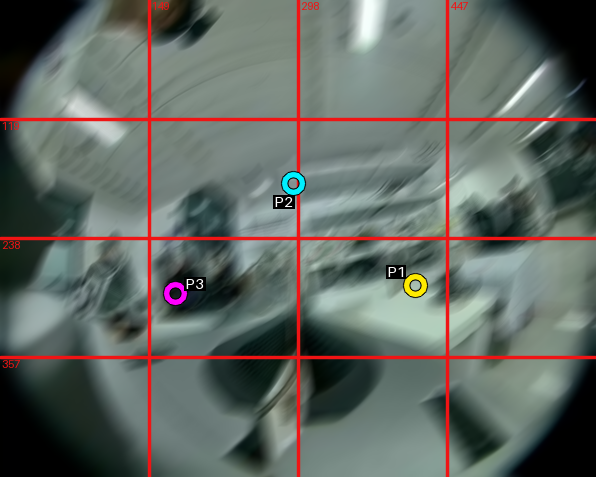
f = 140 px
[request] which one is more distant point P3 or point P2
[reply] point P3
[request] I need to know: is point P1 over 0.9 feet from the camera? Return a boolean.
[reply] true
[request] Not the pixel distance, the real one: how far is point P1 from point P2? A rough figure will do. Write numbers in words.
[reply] four feet
